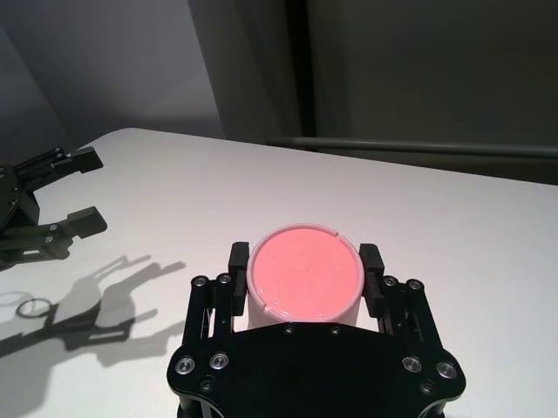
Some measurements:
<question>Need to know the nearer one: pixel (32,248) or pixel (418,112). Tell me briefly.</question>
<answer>Between pixel (32,248) and pixel (418,112), the one more in the foreground is pixel (32,248).</answer>
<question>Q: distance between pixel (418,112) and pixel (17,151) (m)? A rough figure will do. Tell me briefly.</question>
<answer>Pixel (418,112) and pixel (17,151) sit about 1.00 m from each other.</answer>
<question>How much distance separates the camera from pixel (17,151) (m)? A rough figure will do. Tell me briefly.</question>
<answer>Looking through the camera, pixel (17,151) is about 0.85 m away.</answer>
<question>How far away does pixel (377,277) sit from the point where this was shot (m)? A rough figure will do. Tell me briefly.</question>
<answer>Seen from the camera, pixel (377,277) lies at a depth of 0.16 m.</answer>
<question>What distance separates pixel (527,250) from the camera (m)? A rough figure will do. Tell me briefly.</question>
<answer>The z-distance from the camera to pixel (527,250) is 0.31 m.</answer>
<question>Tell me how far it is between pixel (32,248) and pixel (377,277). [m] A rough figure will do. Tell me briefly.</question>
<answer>In the real scene, pixel (32,248) and pixel (377,277) are separated by 0.21 m, point to point.</answer>
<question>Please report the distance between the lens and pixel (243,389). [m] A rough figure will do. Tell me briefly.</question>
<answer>Seen from the camera, pixel (243,389) lies at a depth of 0.10 m.</answer>
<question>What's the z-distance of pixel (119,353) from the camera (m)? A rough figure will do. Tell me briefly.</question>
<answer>Pixel (119,353) is at a depth of 0.29 m.</answer>
